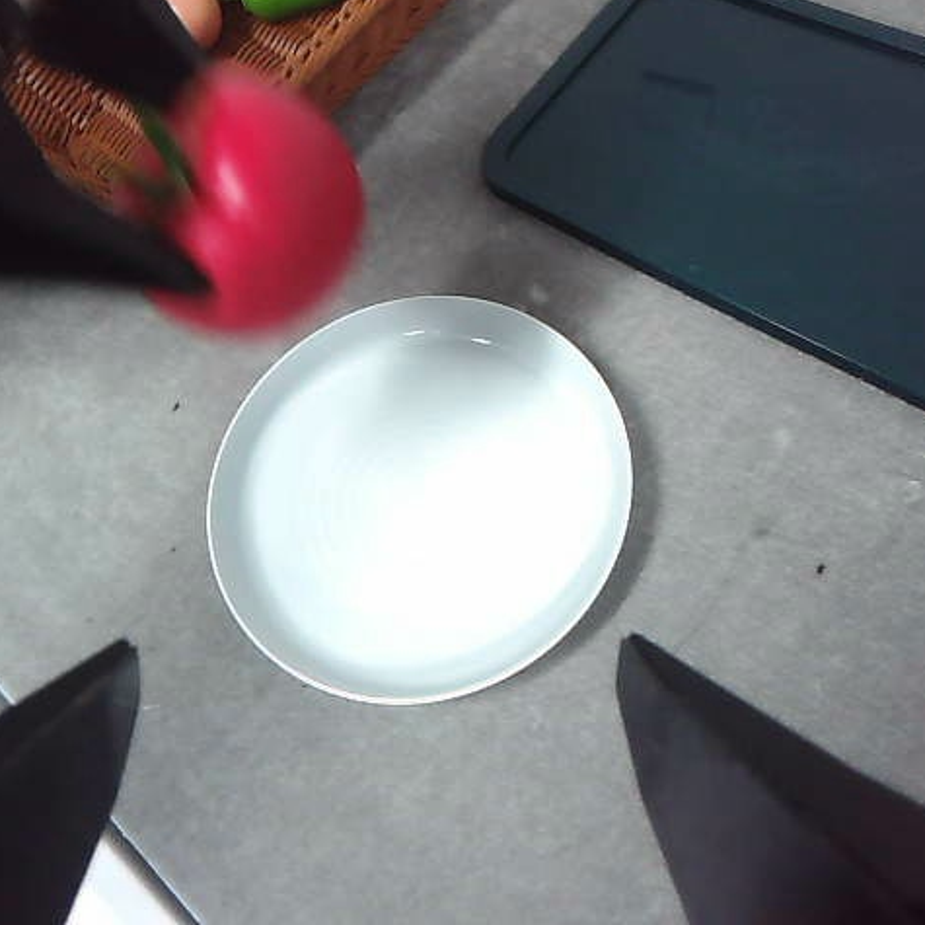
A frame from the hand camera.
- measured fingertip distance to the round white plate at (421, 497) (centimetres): 26
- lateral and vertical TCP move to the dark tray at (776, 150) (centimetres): right: 18 and up: 6
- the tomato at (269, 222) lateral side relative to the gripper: left
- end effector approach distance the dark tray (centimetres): 32
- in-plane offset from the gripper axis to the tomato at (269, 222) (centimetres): left: 3 and up: 5
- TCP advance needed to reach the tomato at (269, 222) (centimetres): 12
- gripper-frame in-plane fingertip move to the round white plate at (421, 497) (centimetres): right: 2 and down: 8
